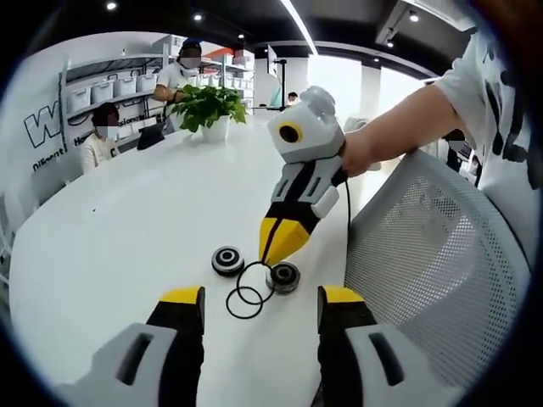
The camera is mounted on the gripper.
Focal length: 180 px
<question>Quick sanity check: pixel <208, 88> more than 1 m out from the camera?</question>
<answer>no</answer>
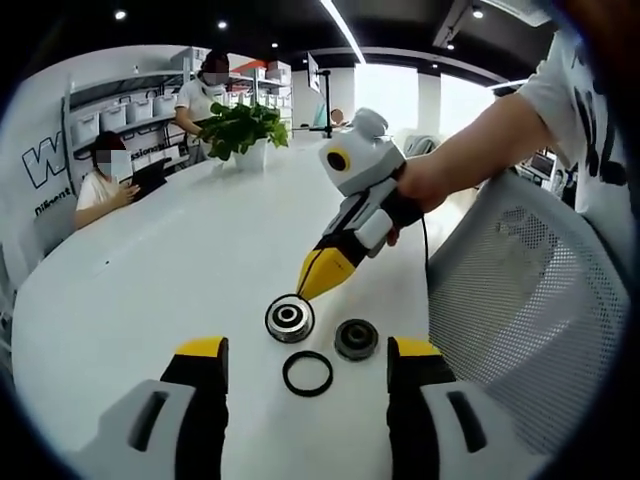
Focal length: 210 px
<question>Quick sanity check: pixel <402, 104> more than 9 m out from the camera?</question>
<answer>no</answer>
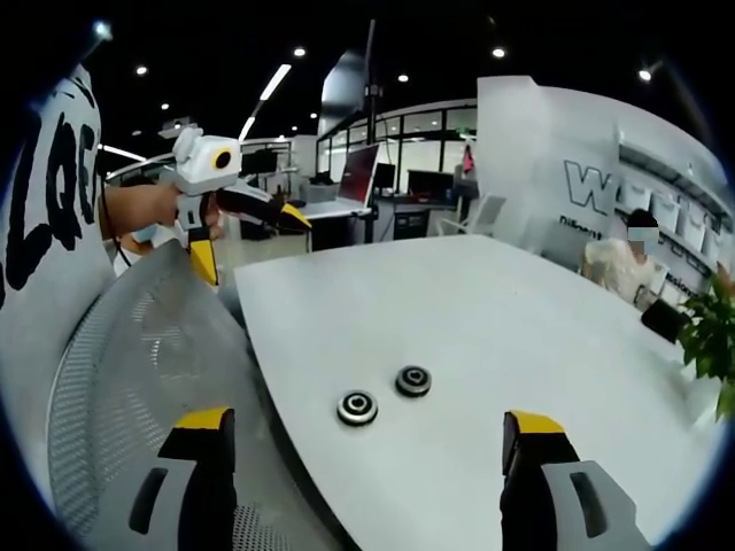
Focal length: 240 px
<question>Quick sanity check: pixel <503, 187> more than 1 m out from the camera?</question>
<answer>yes</answer>
